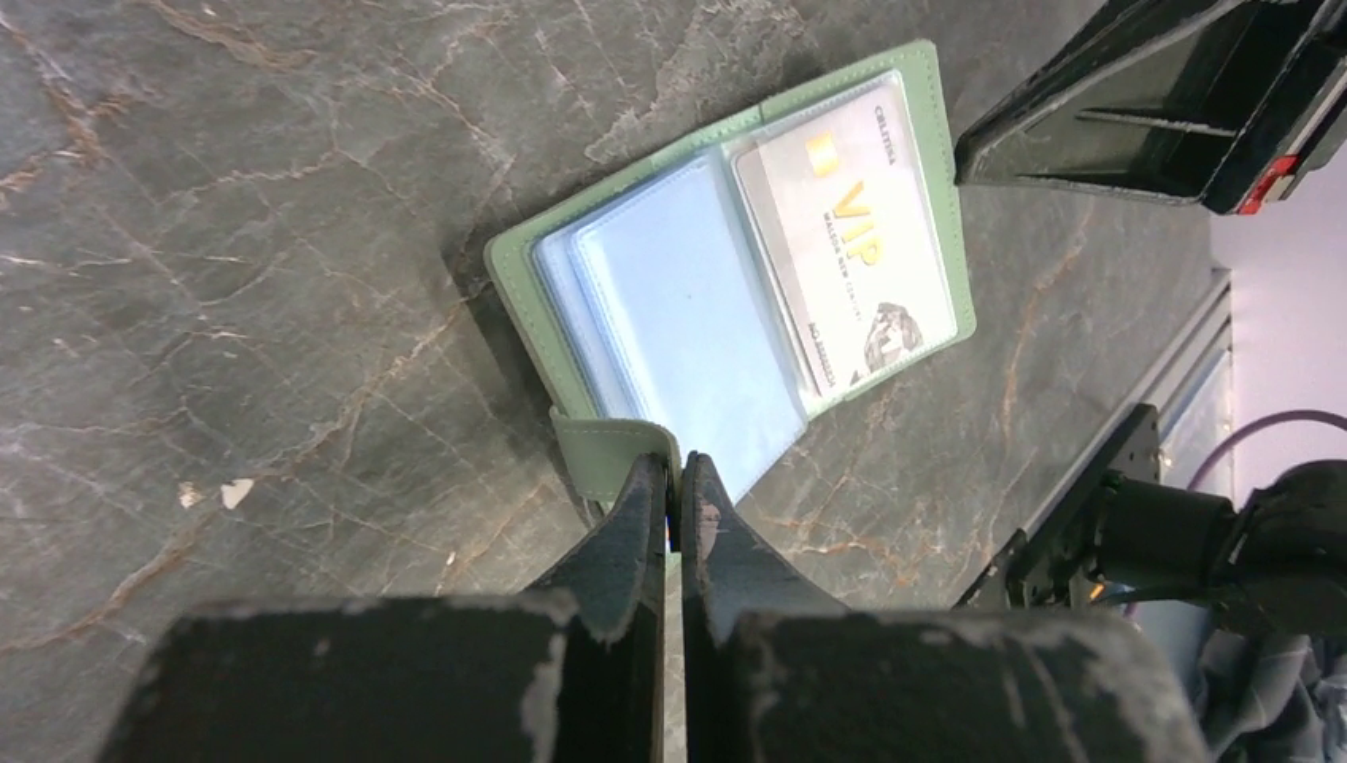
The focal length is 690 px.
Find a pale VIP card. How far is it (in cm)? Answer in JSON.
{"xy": [829, 178], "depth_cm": 21.4}
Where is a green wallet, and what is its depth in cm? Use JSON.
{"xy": [601, 441], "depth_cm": 15.9}
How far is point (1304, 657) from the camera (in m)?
0.591
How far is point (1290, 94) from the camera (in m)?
0.197
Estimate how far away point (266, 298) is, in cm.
13.6
